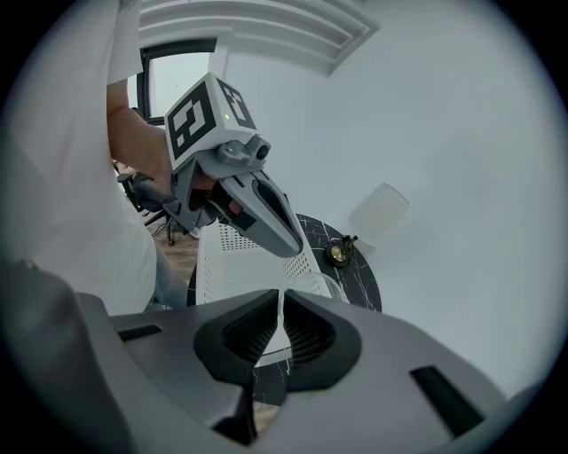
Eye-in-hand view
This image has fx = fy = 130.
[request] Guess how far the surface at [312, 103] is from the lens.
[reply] 103.3 cm.
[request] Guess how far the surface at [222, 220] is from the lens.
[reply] 18.3 cm.
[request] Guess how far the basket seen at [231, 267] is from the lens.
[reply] 44.1 cm.
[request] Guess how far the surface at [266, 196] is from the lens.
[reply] 15.8 cm.
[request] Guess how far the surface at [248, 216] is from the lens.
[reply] 11.4 cm.
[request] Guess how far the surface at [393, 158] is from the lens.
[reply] 47.1 cm.
